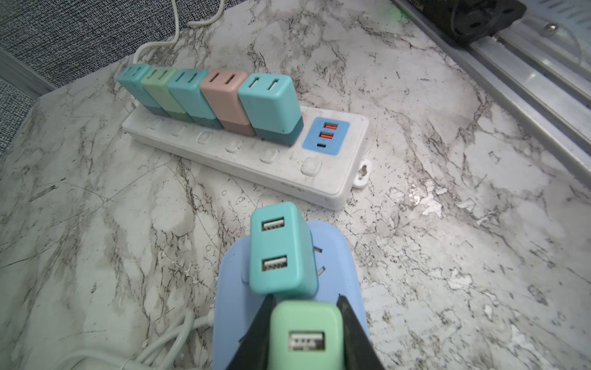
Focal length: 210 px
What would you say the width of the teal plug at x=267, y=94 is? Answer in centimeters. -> 4.2 centimeters
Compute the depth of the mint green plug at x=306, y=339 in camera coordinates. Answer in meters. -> 0.066 meters
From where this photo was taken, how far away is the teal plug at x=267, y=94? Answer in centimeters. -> 14.5 centimeters
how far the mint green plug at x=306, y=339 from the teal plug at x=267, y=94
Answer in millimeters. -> 135 millimeters
